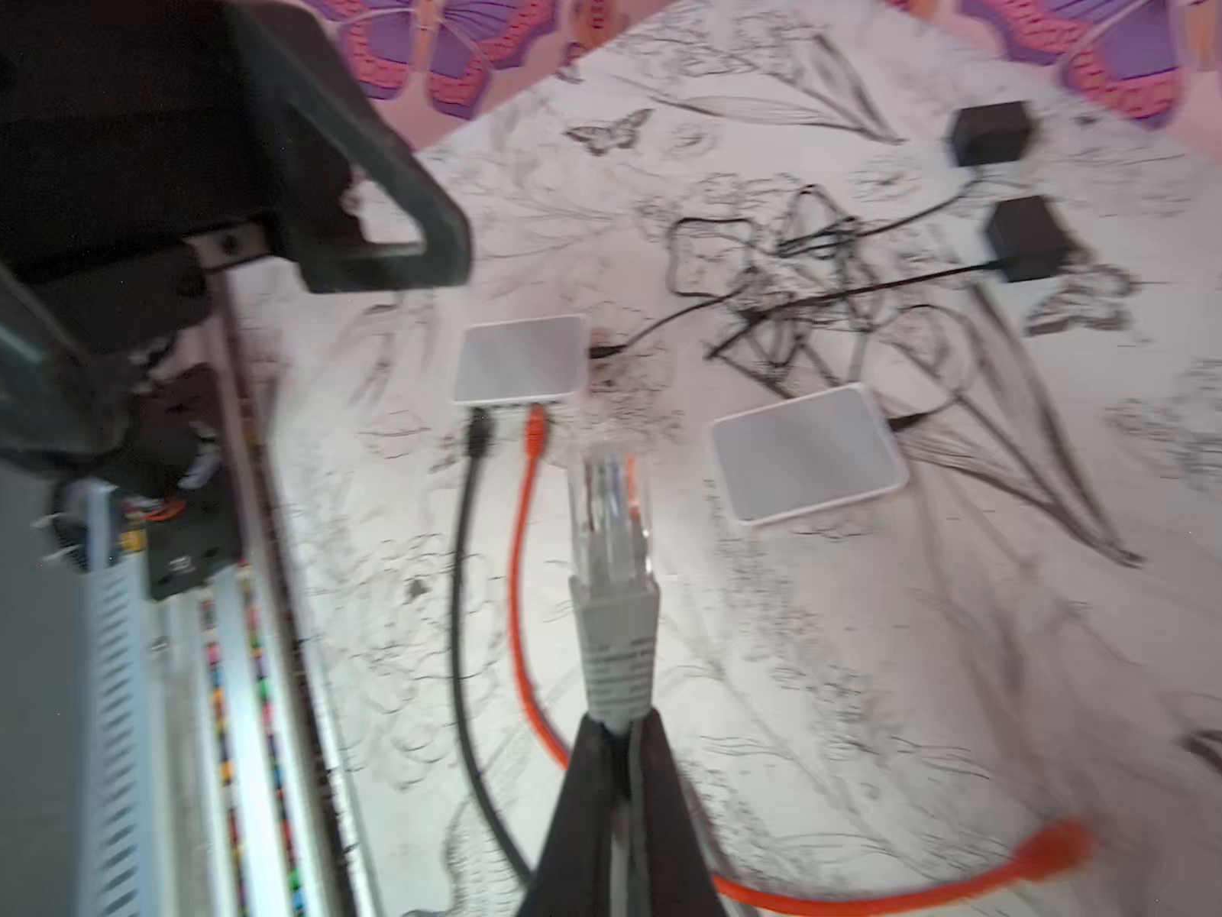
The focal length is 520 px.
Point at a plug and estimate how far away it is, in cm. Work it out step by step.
Location: (610, 509)
Endpoints: (571, 595), (656, 583)
Apparent size = √((656 - 571)² + (595 - 583)²) = 86 px
True size ≈ 1.3 cm
Depth = focal length × true size / apparent size = 520 × 1.3 / 86 = 7.9 cm
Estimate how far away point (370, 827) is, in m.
0.28
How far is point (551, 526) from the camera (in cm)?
34.4
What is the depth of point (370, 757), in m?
0.30
